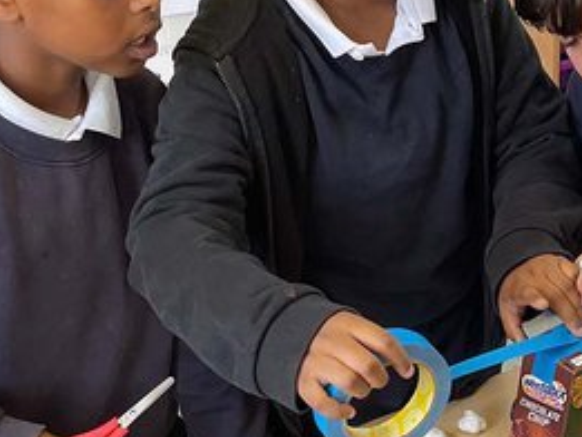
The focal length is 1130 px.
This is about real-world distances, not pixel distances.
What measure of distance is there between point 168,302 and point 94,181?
315mm

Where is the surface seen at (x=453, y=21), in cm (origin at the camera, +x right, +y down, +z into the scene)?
(17, -21, 117)

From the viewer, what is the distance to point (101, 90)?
124 cm

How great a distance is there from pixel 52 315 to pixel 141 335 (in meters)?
0.10

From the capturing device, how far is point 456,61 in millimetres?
1165

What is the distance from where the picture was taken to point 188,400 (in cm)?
117

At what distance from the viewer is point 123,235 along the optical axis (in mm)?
1258

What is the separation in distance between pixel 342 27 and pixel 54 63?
308 millimetres

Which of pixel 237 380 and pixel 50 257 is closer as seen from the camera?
pixel 237 380

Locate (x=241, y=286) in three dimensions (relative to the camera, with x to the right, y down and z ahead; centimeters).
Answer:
(-4, 5, 90)

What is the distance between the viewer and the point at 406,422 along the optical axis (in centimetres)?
93

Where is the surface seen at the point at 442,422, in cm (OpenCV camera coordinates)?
(16, 21, 118)

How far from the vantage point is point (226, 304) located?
91 cm

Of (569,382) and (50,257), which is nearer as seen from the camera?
(569,382)

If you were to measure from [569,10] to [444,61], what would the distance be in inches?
7.2

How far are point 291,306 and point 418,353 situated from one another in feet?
0.34

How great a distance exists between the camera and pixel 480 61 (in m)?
1.18

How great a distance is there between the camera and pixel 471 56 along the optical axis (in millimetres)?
1178

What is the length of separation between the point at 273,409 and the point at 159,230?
0.27 m

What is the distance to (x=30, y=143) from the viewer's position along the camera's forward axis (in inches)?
47.6

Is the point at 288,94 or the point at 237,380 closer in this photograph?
the point at 237,380
